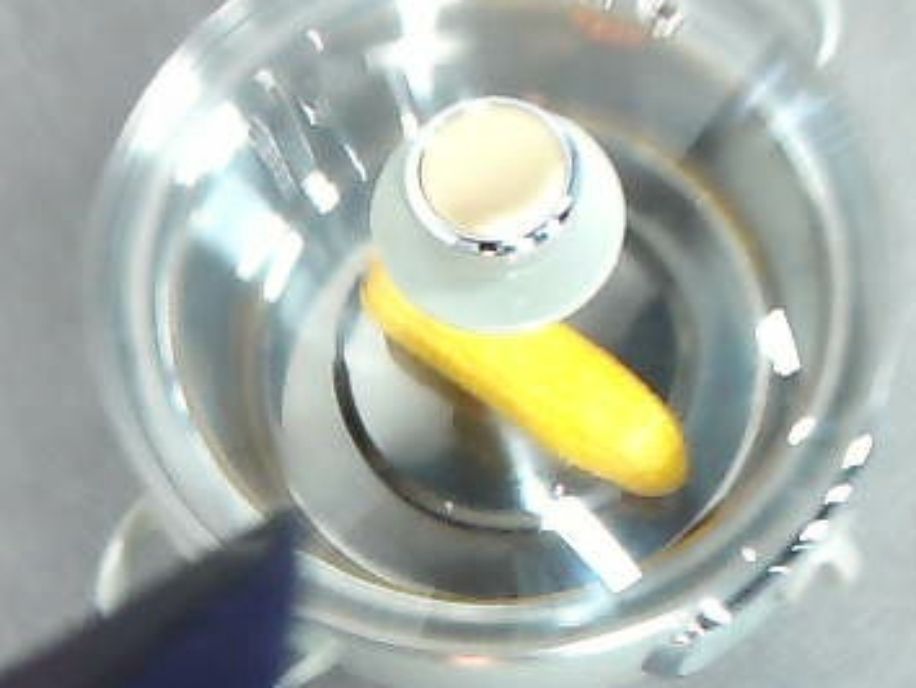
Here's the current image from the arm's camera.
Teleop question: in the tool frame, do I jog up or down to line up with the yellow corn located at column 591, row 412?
down

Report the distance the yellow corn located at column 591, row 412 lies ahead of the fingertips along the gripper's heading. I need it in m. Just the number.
0.241

